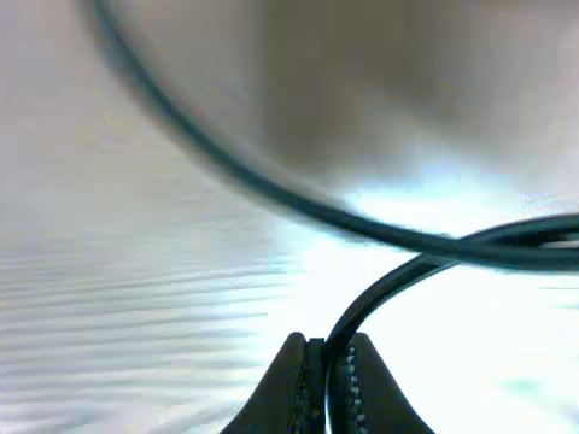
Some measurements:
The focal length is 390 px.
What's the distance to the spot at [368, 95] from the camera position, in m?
It's 0.124 meters away.
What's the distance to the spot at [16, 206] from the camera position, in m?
It's 0.160 meters away.
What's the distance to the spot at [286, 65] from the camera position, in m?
It's 0.126 meters away.
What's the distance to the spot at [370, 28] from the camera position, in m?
It's 0.117 meters away.
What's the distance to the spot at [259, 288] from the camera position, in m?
It's 0.152 meters away.
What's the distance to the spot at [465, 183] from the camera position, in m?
It's 0.126 meters away.
